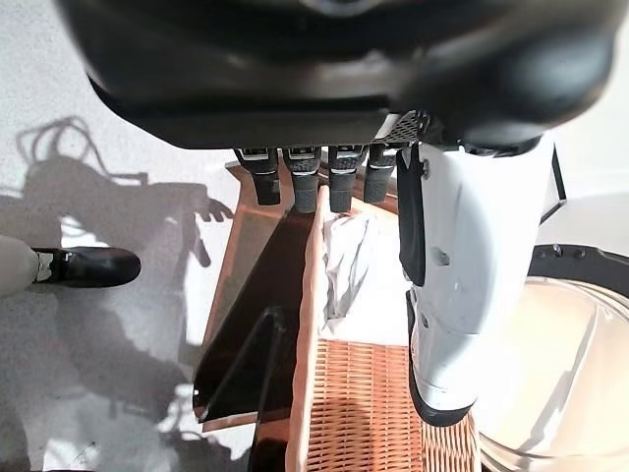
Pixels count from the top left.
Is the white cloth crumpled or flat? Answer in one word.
Crumpled
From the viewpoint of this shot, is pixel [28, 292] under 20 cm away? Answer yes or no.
No.
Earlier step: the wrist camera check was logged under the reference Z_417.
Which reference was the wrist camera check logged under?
The wrist camera check was logged under the reference Z_417.
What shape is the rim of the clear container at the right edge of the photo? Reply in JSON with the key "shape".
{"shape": "round"}
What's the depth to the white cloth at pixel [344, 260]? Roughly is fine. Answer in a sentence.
In this image, the depth of the white cloth at pixel [344, 260] is roughly 31 cm.
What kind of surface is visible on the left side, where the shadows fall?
A light gray floor
